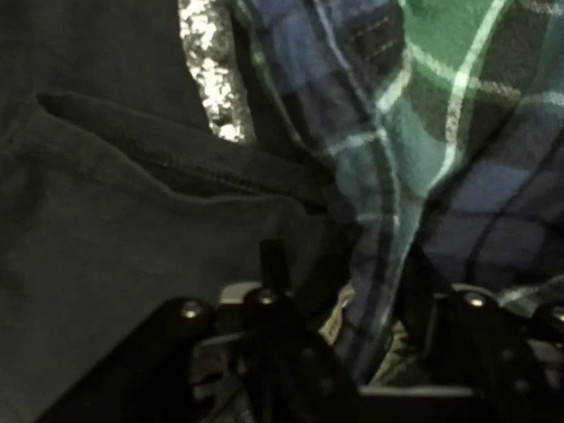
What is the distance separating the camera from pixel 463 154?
14.8 centimetres

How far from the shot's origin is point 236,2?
14.2 centimetres

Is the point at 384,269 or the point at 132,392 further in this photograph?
the point at 384,269

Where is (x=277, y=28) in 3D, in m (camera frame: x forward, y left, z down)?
(0.131, 0.001, -0.048)

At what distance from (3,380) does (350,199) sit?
155 mm

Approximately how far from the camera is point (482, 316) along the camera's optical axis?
0.389 feet

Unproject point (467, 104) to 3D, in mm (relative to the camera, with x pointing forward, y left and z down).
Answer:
(145, -52, -31)

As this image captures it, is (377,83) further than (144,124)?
No

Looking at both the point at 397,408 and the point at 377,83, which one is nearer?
the point at 397,408

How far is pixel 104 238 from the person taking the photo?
178mm

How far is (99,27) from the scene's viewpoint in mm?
156

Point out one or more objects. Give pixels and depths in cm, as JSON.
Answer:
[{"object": "plaid shirt", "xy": [380, 250], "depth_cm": 15.2}]

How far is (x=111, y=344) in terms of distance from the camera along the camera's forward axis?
193 millimetres

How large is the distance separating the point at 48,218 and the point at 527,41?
162 millimetres

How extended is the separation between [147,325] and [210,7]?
99 mm

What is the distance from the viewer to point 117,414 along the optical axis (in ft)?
0.271

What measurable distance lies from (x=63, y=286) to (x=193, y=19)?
0.107 metres

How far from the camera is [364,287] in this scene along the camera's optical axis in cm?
15.9
